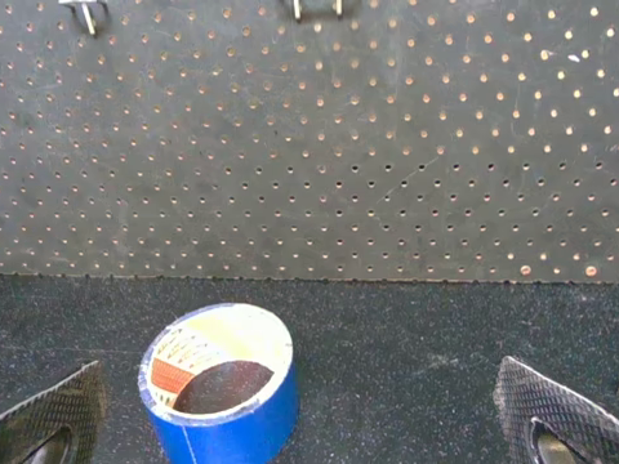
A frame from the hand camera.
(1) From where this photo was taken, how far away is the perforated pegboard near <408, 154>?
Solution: roughly 32.8 centimetres
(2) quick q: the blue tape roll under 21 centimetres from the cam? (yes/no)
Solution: no
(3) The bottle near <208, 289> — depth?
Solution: I can't spot any bottle.
